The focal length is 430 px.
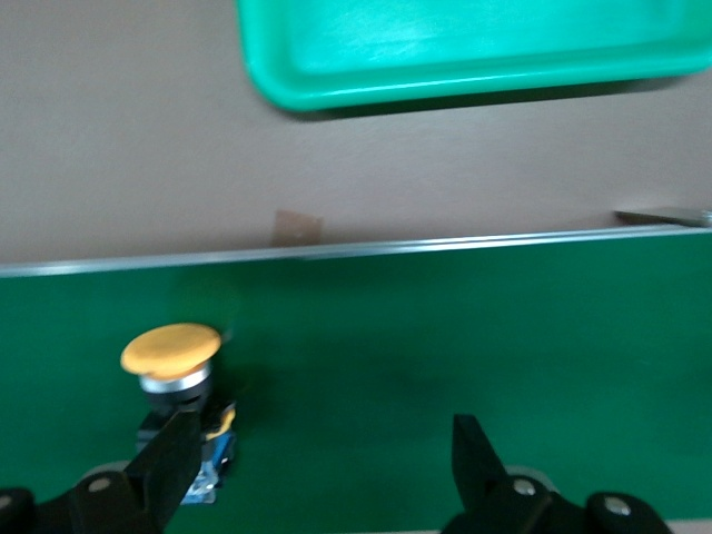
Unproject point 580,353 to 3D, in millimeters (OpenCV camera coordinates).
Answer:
(103, 39, 199)

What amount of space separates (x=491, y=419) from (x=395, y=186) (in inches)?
5.40

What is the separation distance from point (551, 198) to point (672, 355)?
0.104 metres

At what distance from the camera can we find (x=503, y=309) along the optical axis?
0.195 meters

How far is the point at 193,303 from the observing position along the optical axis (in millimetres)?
199

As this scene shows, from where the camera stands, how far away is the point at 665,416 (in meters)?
0.205

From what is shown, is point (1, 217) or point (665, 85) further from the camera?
point (1, 217)

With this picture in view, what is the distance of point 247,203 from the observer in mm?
259

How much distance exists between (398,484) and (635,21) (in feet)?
0.900

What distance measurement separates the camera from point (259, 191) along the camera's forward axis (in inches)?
10.12

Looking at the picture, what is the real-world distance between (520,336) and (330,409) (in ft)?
0.315

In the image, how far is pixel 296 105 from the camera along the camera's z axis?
0.223 meters

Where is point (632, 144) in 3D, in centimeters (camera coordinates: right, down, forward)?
(15.7, -7.2, 24.4)

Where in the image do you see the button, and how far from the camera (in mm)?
[172, 354], 182 mm

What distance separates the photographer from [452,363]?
202mm

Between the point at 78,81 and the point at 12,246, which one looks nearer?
the point at 78,81

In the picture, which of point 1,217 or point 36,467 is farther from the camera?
point 1,217

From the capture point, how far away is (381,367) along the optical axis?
203mm
